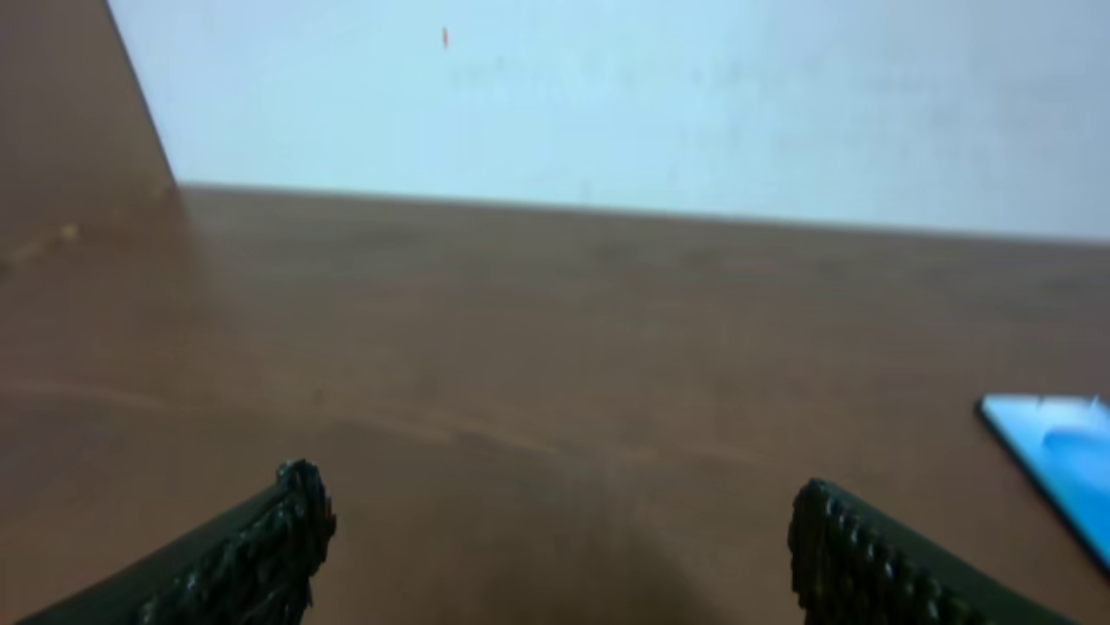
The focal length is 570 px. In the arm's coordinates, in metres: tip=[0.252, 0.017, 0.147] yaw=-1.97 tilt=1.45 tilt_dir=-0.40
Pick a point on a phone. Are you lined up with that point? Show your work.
Phone: pixel (1053, 427)
Spot straight below the gripper: below the image
Error right in the image ≈ 0.288 m
Error up in the image ≈ 0.174 m
Image right, in the arm's axes = (cos(yaw), sin(yaw)) = (cos(-1.97), sin(-1.97)) = (-0.389, -0.921)
Image up, in the arm's axes = (-sin(yaw), cos(yaw)) = (0.921, -0.389)
Move = error right · image right + error up · image up = 0.288 · (-0.389, -0.921) + 0.174 · (0.921, -0.389) = (0.048, -0.333) m
Goal = tip + move = (0.252, 0.017) + (0.048, -0.333) = (0.300, -0.316) m
Length of the move = √(0.048² + (-0.333)²) = 0.336 m
Lined up (within 0.02 m)? 0.336 ≥ 0.02, so no
